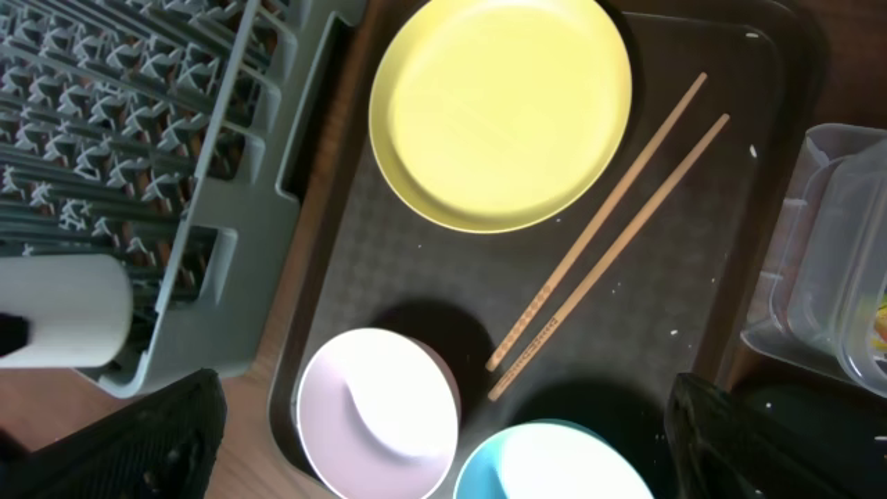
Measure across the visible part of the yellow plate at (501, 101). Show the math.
Real span ≈ 18.4 cm
Edge pixels: (370, 116), (627, 116)
Span in pixels = 627 - 370 = 257 px
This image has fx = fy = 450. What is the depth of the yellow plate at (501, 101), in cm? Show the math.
Depth = focal length × real span / span in pixels = 450 × 18.4 / 257 = 32.2 cm
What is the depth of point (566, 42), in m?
0.314
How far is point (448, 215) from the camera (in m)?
0.331
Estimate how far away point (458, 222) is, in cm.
32.5
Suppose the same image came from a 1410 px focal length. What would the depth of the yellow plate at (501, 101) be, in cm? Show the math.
Depth = focal length × real span / span in pixels = 1410 × 18.4 / 257 = 100.9 cm
